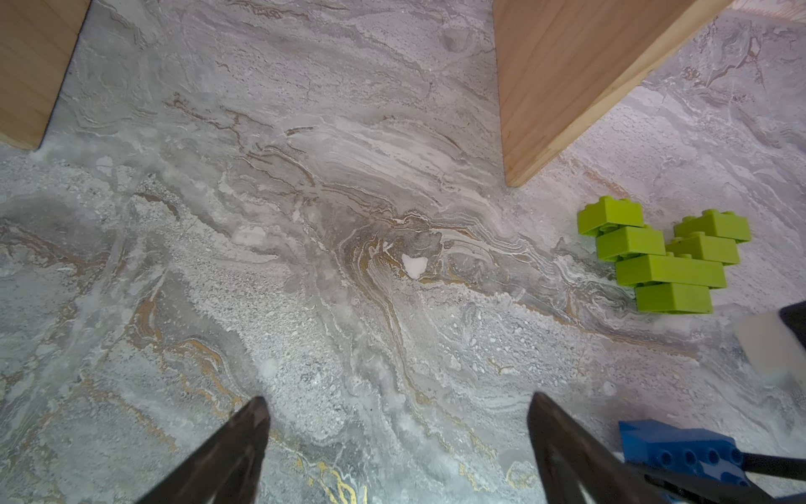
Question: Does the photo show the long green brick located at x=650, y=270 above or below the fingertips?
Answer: Above

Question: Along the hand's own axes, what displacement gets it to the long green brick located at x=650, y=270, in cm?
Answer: Right by 19.3 cm / down by 2.5 cm / forward by 12.4 cm

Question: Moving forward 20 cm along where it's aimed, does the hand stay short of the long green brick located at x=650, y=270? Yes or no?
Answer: No

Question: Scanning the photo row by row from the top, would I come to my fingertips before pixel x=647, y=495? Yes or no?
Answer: Yes

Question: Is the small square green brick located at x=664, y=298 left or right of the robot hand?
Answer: Right

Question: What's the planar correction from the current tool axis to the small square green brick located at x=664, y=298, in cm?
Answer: Right by 20.6 cm / down by 4.4 cm

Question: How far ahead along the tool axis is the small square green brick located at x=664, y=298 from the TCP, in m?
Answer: 0.117 m

